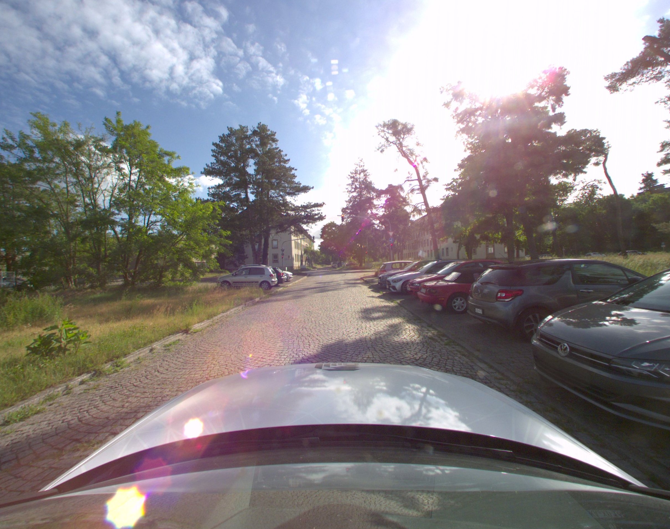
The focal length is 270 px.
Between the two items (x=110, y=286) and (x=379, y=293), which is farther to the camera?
(x=110, y=286)

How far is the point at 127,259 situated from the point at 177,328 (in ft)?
42.0

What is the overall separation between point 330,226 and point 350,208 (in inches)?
599

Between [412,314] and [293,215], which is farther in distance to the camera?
[293,215]

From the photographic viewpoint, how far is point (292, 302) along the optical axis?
10710 mm

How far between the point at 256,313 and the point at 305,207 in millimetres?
30185

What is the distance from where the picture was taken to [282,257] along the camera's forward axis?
6589 centimetres

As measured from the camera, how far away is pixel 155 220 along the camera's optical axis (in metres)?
16.3

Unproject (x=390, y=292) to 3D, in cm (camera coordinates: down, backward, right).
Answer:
(137, -1325, 272)

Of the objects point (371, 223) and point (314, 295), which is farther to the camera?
point (371, 223)

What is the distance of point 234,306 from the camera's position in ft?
33.4

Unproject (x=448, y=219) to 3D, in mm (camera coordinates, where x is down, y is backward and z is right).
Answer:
(-2941, -17815, 7460)

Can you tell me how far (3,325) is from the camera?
290 inches

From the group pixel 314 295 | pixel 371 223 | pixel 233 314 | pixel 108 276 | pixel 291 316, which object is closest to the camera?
pixel 291 316

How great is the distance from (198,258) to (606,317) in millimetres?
18827

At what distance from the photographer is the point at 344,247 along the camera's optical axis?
5909cm

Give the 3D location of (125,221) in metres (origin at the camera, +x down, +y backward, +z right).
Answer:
(-2.31, -14.38, -11.28)

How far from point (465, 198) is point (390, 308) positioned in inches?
510

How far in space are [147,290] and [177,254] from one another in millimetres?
2438

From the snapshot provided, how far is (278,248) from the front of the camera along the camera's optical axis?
2593 inches

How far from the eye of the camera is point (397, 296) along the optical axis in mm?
11972

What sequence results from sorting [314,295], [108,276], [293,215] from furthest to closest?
1. [293,215]
2. [108,276]
3. [314,295]

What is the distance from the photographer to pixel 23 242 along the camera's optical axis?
14.6m
